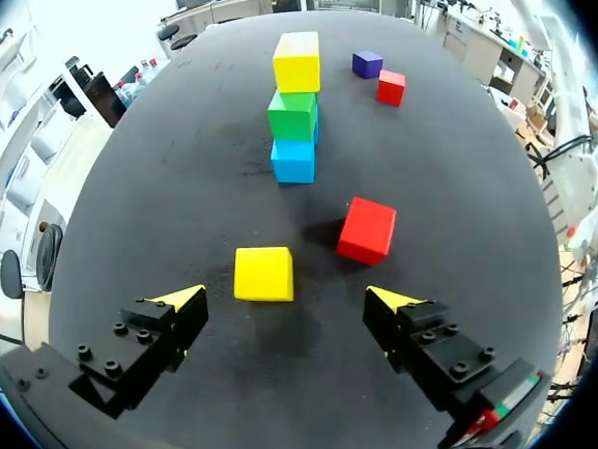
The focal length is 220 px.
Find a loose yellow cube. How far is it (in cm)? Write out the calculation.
Pixel: (262, 273)
Opposite edges: (263, 247), (263, 301)
Size in the image = 301 - 247 = 54 px
Real size ≈ 3.1 cm
Distance from the camera = focal length × real size / size in the image = 220 × 3.1 / 54 = 12.6 cm
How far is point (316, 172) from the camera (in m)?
0.182
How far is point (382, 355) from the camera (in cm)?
11.0
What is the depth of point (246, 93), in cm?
25.4
